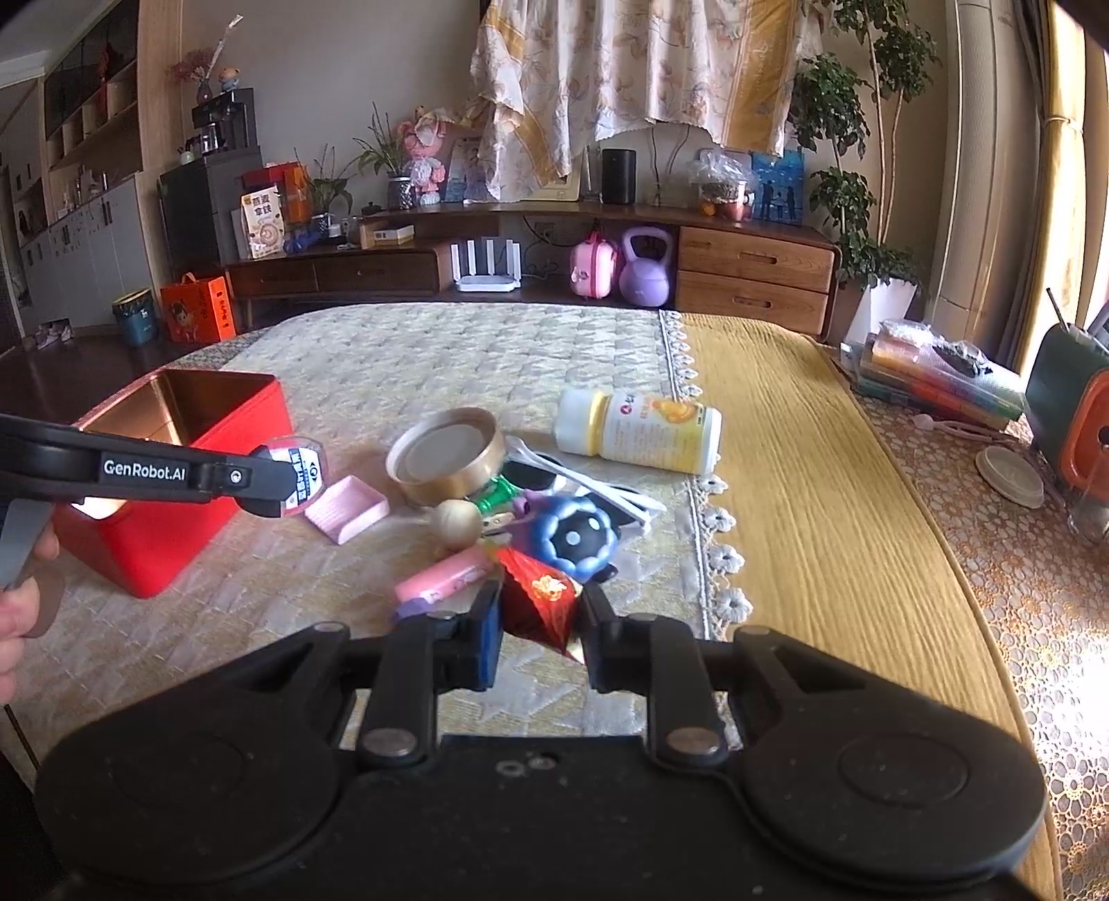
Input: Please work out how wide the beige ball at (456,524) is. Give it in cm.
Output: ~2.6 centimeters.
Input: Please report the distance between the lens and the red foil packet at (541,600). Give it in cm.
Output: ~12.1 centimeters.
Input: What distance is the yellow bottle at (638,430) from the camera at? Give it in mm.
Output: ~324 millimeters.
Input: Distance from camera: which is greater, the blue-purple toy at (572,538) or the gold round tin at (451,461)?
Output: The gold round tin.
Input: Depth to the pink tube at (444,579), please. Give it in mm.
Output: ~252 millimeters.
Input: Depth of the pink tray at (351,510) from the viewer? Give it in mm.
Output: ~315 millimeters.
